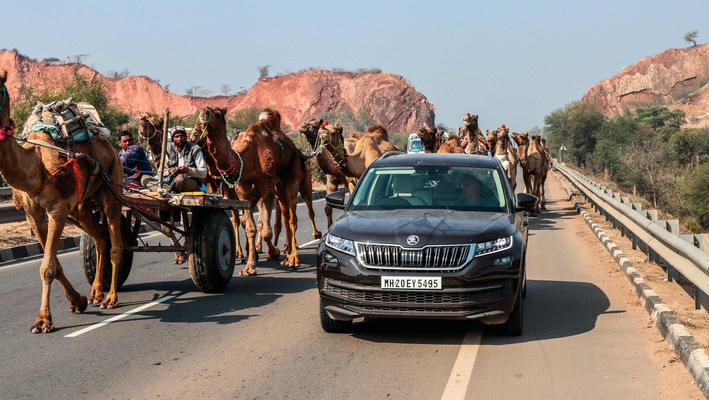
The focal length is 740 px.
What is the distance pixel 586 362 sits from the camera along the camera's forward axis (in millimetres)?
6316

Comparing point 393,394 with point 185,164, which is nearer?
point 393,394

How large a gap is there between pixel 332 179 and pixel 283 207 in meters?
3.50

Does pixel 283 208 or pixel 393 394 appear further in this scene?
pixel 283 208

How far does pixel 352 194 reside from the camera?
8180mm

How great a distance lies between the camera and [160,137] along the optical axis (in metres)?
11.9

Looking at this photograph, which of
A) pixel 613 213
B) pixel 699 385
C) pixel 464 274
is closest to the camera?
pixel 699 385

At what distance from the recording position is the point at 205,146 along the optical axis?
1087cm

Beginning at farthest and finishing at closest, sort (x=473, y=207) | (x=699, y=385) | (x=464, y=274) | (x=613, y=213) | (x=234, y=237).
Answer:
(x=613, y=213) > (x=234, y=237) > (x=473, y=207) > (x=464, y=274) > (x=699, y=385)

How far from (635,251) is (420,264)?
7.61 m

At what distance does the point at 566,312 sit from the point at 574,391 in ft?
9.57

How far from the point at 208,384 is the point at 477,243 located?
265 centimetres

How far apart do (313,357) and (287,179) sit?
6581mm

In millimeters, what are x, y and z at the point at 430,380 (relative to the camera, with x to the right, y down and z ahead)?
(597, 1416, 5816)

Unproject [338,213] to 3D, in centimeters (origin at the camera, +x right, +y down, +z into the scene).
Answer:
(-47, 38, 2141)

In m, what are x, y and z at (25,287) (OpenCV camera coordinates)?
(-4.82, 1.28, 10.83)

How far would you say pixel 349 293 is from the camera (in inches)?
267

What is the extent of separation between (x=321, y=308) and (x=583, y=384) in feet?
8.62

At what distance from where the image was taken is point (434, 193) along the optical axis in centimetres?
809

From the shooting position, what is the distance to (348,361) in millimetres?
6395

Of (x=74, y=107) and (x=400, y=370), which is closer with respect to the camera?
(x=400, y=370)

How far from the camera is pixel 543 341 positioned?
23.1ft

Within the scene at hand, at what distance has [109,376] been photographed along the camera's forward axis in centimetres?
612
